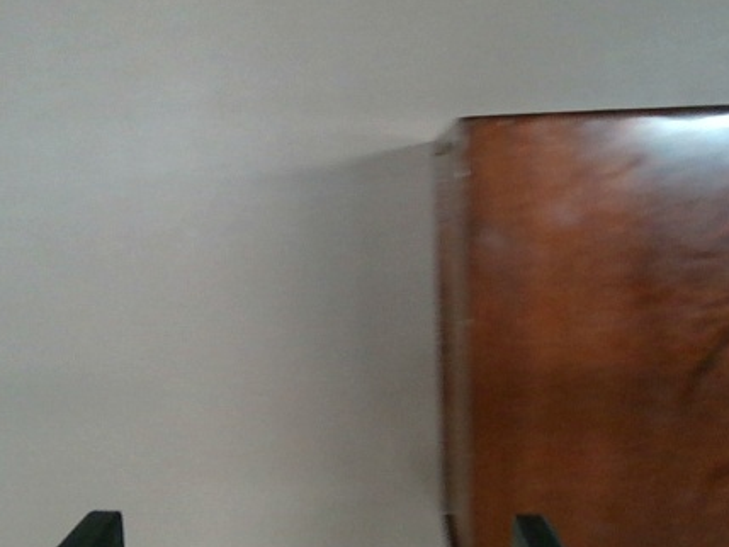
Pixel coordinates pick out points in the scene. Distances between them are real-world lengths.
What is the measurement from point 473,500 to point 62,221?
436 millimetres

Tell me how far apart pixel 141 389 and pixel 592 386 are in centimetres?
41.5

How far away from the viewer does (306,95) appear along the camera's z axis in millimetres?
571

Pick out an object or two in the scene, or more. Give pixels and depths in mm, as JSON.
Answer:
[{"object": "box", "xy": [678, 377], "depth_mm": 373}]

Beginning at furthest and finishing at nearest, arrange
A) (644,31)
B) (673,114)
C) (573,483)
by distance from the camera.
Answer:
(644,31), (573,483), (673,114)

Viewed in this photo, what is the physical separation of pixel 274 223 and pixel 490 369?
27.7 cm

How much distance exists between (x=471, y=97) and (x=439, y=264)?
14.4cm

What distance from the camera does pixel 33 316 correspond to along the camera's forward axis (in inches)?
23.86

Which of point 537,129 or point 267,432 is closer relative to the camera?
point 537,129

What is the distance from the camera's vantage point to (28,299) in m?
0.60

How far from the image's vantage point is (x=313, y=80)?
569 mm

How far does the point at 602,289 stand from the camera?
0.37 meters

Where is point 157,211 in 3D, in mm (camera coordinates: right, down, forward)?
(-186, -55, 589)

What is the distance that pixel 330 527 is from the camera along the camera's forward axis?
622 mm

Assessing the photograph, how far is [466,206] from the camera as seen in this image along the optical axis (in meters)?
0.37

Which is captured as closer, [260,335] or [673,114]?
[673,114]

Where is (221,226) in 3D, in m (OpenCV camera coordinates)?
(-0.127, -0.041, 0.589)

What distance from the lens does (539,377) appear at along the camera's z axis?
0.38 meters
